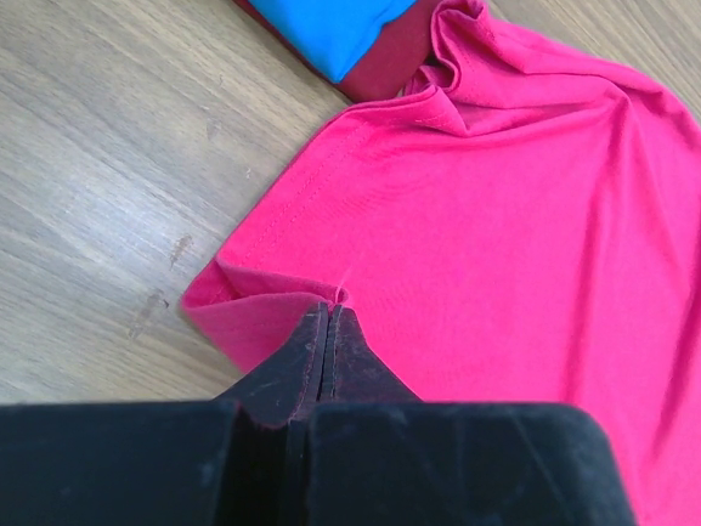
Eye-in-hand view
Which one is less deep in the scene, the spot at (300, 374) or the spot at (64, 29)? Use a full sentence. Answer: Checking the spot at (300, 374) against the spot at (64, 29), the one with less depth is the spot at (300, 374).
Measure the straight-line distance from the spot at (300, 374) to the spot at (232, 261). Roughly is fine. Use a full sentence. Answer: In the real scene, the spot at (300, 374) and the spot at (232, 261) are separated by 14 cm, point to point.
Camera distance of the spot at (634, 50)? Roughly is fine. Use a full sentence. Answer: The camera is separated from the spot at (634, 50) by 37 cm.
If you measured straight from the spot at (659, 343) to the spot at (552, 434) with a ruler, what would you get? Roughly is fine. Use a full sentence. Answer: The distance of the spot at (659, 343) from the spot at (552, 434) is about 38 cm.
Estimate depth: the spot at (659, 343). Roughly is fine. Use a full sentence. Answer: The range from the camera to the spot at (659, 343) is 35 cm.
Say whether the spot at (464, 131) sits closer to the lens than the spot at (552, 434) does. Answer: No
